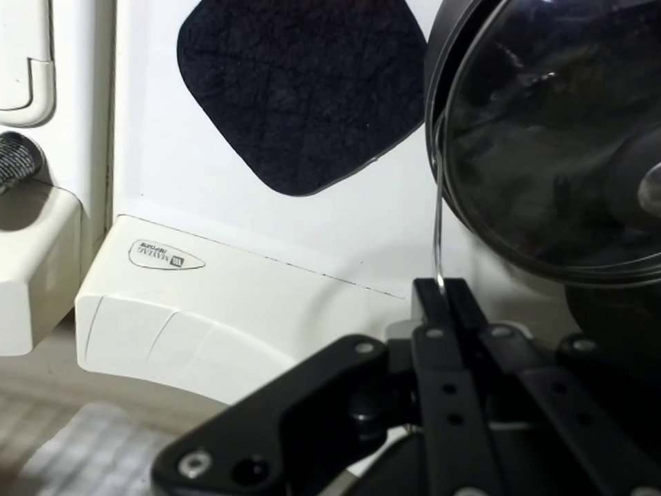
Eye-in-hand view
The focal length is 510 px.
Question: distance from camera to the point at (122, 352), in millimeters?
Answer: 467

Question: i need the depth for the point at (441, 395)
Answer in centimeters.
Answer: 9.5

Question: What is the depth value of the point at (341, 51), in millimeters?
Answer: 347

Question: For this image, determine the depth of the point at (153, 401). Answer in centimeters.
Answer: 71.0

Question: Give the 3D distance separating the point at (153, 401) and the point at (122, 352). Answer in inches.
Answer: 10.9

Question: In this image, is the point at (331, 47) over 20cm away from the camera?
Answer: Yep.

